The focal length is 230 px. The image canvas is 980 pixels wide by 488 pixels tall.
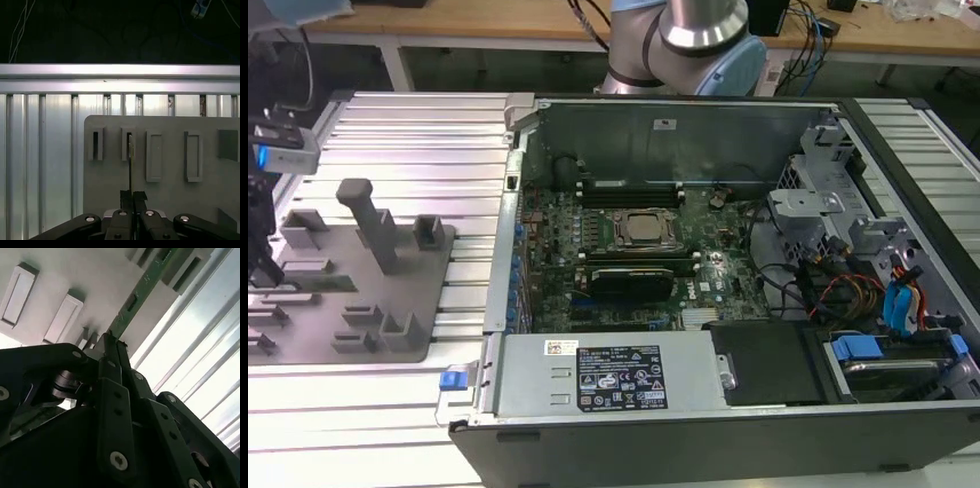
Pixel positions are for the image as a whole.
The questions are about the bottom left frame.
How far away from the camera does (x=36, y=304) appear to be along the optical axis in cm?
21.0

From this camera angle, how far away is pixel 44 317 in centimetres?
21.7

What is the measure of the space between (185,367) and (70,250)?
17.2cm

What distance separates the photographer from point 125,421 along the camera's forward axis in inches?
3.29

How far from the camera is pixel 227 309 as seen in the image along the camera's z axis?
0.775 feet

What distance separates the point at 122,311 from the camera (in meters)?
0.167

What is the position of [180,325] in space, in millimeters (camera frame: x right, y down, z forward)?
(61, -43, 241)

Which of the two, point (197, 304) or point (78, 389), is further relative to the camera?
point (197, 304)

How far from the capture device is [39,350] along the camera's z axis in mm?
101

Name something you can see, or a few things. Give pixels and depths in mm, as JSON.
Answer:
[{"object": "grey holder tray", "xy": [85, 259], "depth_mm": 193}]

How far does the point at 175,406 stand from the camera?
122 millimetres

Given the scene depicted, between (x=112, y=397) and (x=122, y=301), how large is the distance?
144mm

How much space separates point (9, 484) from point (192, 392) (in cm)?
26.4

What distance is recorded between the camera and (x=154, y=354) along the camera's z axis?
0.259 m

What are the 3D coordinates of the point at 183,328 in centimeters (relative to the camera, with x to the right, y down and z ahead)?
(6.5, -4.1, 24.3)

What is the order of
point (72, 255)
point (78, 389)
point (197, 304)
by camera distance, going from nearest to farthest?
1. point (78, 389)
2. point (72, 255)
3. point (197, 304)

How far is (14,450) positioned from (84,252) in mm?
177
